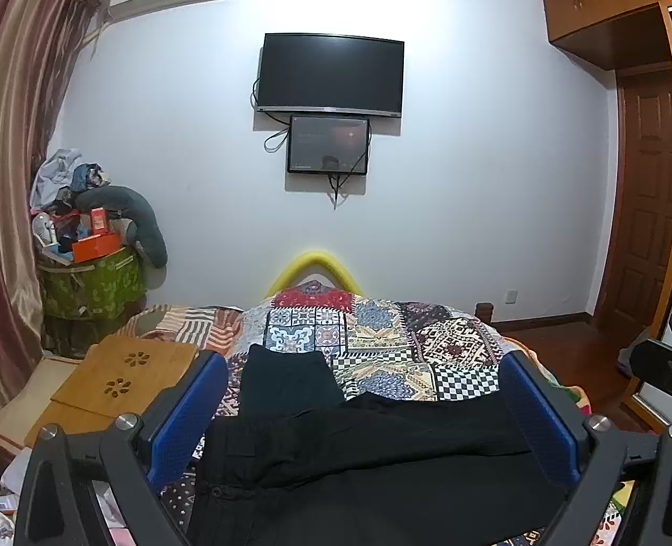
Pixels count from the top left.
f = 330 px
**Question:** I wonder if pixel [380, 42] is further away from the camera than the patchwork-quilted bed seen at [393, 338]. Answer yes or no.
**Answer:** Yes.

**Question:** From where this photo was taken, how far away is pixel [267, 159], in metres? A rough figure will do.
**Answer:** 1.57 m.

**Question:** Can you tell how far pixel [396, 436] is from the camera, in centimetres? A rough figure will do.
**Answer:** 45 cm.

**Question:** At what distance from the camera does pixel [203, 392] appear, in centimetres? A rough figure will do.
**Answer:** 10 cm.

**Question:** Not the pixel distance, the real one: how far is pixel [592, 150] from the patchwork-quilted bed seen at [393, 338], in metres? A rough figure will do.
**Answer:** 2.11 m.

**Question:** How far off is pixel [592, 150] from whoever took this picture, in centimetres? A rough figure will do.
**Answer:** 165 cm.

